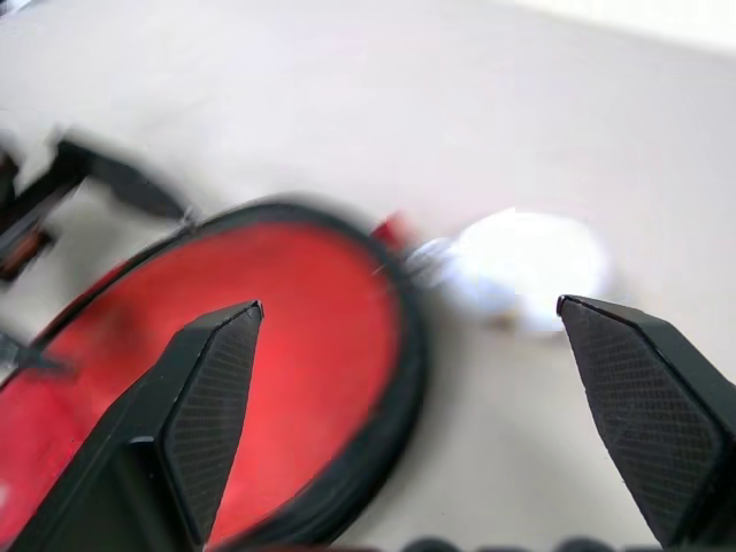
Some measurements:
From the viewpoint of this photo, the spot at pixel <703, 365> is 2.7 inches away.
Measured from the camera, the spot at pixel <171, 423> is 2.4 inches away.
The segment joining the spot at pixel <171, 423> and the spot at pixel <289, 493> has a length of 4.8 inches.
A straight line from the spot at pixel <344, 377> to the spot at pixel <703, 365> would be 5.4 inches long.
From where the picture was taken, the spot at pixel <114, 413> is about 2.5 inches away.
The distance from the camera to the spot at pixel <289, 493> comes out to 6.5 inches.
